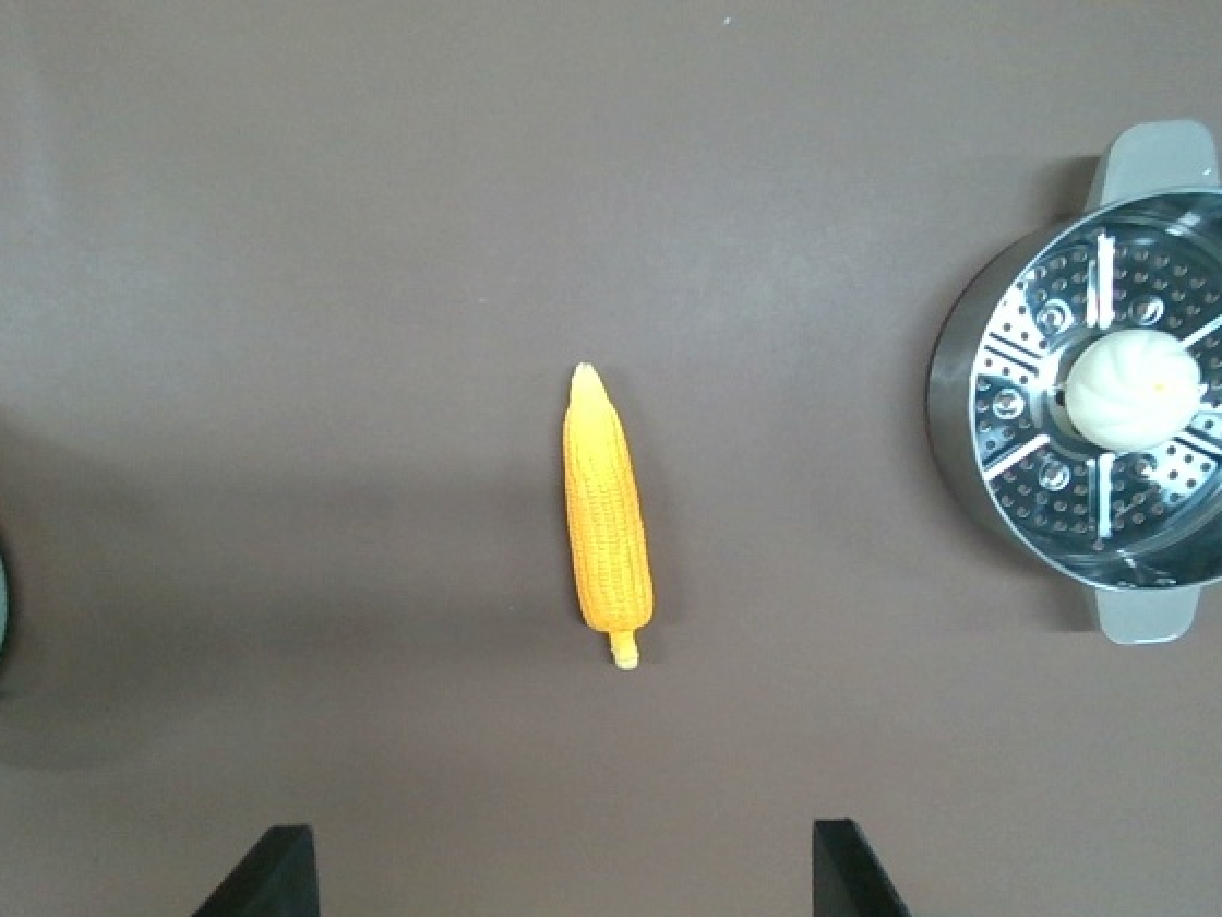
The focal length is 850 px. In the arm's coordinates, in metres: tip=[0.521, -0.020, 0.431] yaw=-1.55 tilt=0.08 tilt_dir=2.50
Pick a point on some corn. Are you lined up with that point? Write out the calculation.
Corn: pixel (605, 533)
Where the gripper would land: (630, 509)
Gap right in the image ~ -0.015 m
Gap up in the image ~ -0.015 m
Image right, in the arm's axes = (cos(yaw), sin(yaw)) = (cos(-1.55), sin(-1.55)) = (0.021, -1.000)
Image up, in the arm's axes = (-sin(yaw), cos(yaw)) = (1.000, 0.021)
Move = gap right * image right + gap up * image up = -0.015 * (0.021, -1.000) + (-0.015) * (1.000, 0.021) = (-0.015, 0.015) m
Target = tip + move = (0.521, -0.020) + (-0.015, 0.015) = (0.506, -0.005) m
Distance to move = sqrt((-0.015)**2 + 0.015**2) = 0.021 m
Lined up (within 0.02 m)? 0.021 >= 0.02, so no
